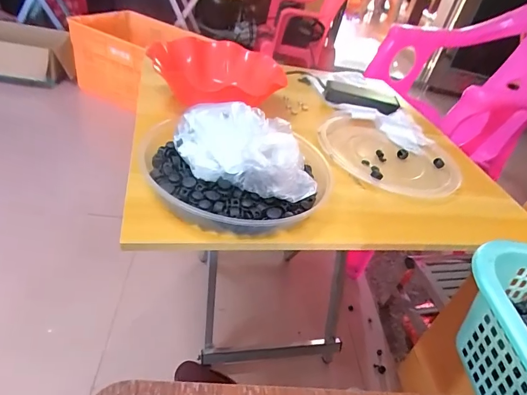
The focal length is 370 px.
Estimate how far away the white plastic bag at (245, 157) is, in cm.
45.9
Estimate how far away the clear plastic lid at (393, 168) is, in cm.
63.4
